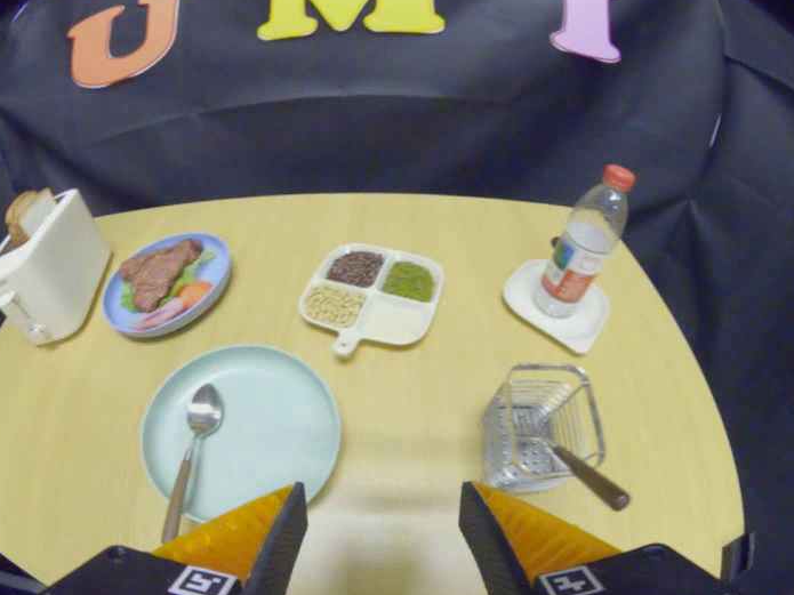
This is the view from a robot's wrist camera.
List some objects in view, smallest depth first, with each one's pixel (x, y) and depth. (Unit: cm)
1. plastic bottle: [596, 223]; 32.5 cm
2. metal spoon: [205, 412]; 33.0 cm
3. light blue plate: [280, 427]; 33.6 cm
4. metal wire basket: [538, 407]; 34.2 cm
5. white divided dish: [578, 331]; 42.6 cm
6. white divided dish: [383, 318]; 42.7 cm
7. cooked steak: [151, 276]; 42.9 cm
8. blue plate: [216, 271]; 46.5 cm

